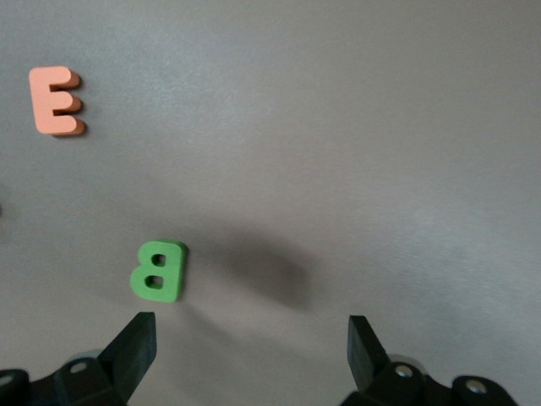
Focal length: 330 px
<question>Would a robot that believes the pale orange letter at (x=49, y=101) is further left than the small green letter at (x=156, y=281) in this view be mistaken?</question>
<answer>no</answer>
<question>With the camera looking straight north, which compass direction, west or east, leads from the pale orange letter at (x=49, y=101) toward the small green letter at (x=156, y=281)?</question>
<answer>east</answer>
